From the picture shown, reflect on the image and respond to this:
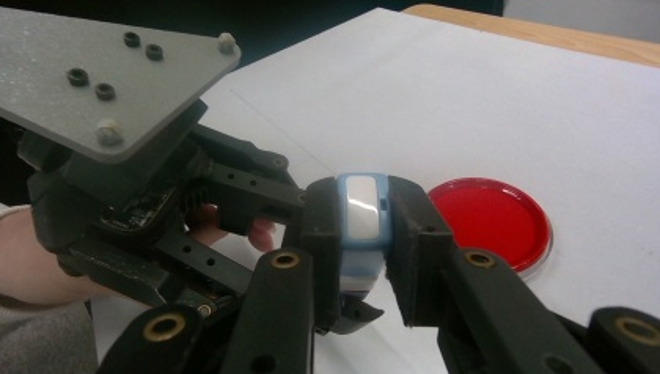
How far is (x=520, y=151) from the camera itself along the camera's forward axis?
0.265 metres

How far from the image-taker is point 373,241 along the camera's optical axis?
8.9 cm

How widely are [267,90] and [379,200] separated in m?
0.355

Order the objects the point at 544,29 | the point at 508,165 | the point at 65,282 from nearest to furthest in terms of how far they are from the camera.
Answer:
the point at 65,282 < the point at 508,165 < the point at 544,29

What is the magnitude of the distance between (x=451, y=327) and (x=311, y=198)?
45 millimetres

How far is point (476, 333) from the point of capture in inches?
2.24

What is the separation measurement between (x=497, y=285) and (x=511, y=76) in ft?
1.142

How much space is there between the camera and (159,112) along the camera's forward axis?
86mm

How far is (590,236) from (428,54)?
0.938ft

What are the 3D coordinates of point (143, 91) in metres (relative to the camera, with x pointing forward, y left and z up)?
(0.087, 0.048, 0.024)

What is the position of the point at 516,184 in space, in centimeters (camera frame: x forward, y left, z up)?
(24.2, -13.3, 0.2)

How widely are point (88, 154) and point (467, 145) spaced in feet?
0.877

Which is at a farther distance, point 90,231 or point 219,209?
point 219,209

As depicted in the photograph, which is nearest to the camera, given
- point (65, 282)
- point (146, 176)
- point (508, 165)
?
point (146, 176)

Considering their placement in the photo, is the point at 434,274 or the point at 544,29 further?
the point at 544,29

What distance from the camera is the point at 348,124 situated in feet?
1.098

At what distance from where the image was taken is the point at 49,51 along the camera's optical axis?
7.9 cm

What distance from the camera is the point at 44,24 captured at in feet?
0.266

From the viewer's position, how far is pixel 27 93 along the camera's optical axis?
7.3 centimetres

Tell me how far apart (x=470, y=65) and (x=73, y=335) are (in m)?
1.243

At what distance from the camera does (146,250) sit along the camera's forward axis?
12.0 cm

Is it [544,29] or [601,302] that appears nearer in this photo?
[601,302]

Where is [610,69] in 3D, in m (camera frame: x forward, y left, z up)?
(0.324, -0.268, 0.112)
